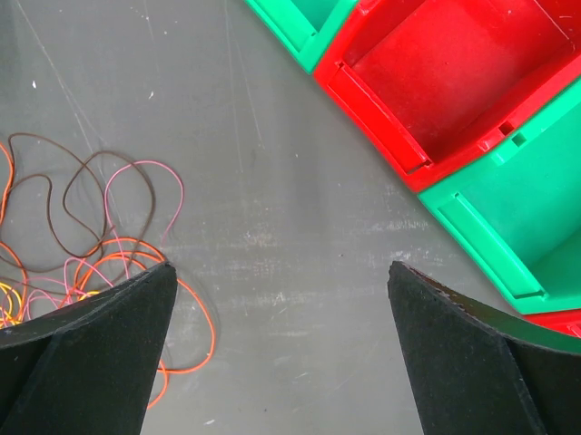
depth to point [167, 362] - 13 inches
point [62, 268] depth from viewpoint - 13 inches
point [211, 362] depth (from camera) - 13 inches
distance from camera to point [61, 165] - 13 inches
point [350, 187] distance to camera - 12 inches
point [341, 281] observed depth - 12 inches
